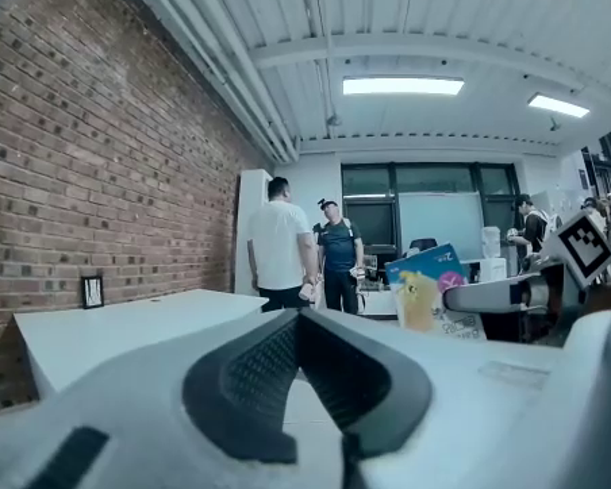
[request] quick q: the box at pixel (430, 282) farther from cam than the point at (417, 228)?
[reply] no
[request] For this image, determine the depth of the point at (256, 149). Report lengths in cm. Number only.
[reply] 261
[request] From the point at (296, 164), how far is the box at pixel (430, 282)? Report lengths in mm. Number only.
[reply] 3365
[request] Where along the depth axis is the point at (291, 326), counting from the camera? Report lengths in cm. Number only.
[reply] 11
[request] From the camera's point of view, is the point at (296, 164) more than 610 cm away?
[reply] no
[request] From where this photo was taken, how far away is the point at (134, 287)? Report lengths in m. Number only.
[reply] 0.96
